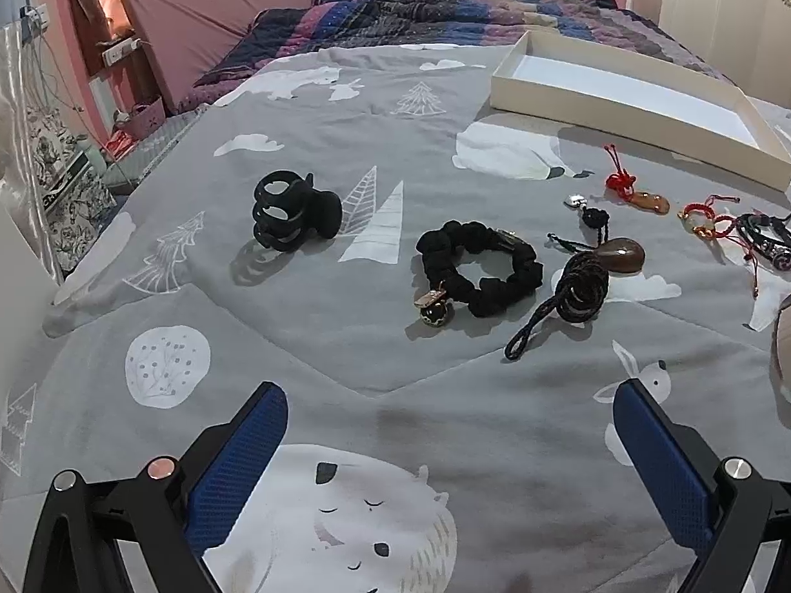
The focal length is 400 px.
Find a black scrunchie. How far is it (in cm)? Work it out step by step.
Location: (439, 245)
Edge pixels: (426, 232), (526, 295)
Span in the image = sqrt((526 - 426)**2 + (295 - 232)**2) = 118 px
Physical span ~ 6.5 cm
Depth = focal length * physical span / span in the image = 400 * 6.5 / 118 = 22.0 cm
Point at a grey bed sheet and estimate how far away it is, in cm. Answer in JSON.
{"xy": [453, 504], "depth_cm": 13.8}
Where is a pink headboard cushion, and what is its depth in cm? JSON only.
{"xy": [188, 15], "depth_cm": 109.6}
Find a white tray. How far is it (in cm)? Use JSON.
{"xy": [553, 76], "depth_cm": 43.7}
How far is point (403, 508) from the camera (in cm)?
13.7
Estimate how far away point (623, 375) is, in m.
0.175
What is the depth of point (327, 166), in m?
0.293
